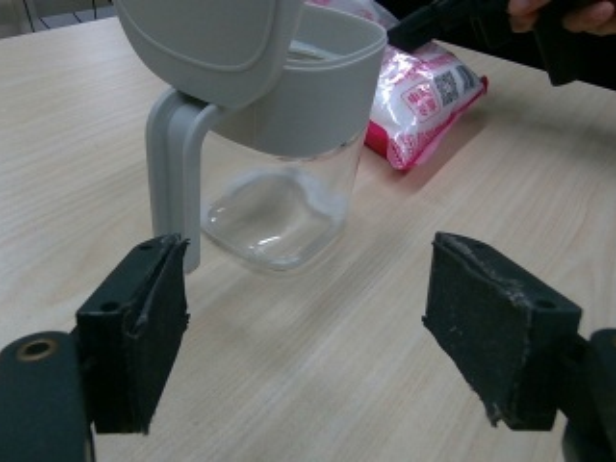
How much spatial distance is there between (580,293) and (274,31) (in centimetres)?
20.7

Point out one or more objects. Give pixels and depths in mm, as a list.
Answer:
- jar (285,193): 256 mm

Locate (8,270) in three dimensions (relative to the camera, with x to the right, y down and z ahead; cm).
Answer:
(-14.4, 1.9, 18.9)

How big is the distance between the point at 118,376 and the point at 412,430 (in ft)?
0.416

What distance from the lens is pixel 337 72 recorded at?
150mm

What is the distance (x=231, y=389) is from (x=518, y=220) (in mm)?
203

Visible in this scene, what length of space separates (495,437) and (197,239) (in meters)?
0.137

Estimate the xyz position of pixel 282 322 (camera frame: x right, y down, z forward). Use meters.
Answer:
(-0.012, 0.041, 0.187)

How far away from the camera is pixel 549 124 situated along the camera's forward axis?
380 mm

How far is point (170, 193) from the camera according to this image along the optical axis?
154 millimetres

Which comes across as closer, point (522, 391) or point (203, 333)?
point (522, 391)

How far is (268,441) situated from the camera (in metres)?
0.148

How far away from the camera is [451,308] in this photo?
0.092 metres

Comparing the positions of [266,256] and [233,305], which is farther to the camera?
[266,256]

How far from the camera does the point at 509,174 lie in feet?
1.011

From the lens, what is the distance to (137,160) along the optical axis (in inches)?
10.53

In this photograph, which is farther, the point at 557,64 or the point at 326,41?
the point at 557,64

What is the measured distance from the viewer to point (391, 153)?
0.938 feet
